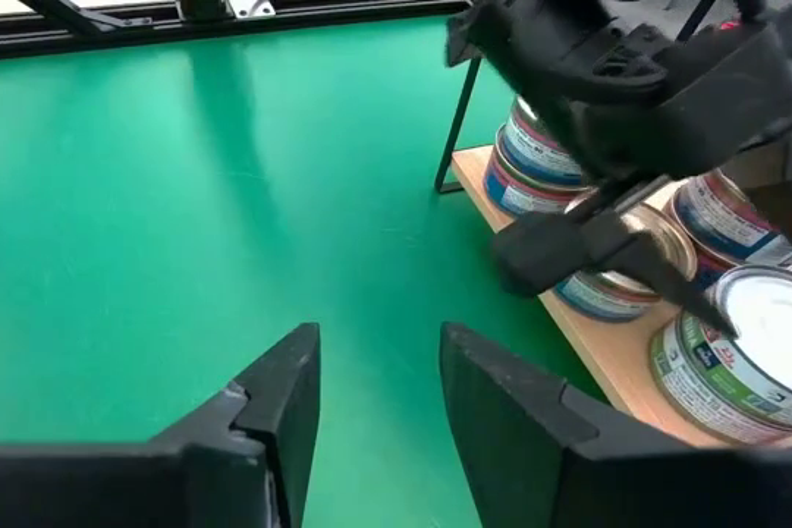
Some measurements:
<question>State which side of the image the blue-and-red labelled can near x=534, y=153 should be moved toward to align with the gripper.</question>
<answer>left</answer>
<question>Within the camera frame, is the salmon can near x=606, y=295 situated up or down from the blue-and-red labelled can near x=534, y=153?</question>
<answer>down</answer>
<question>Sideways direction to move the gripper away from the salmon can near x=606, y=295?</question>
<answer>left</answer>
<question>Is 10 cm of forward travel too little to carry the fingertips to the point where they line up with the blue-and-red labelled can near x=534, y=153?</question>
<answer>yes</answer>
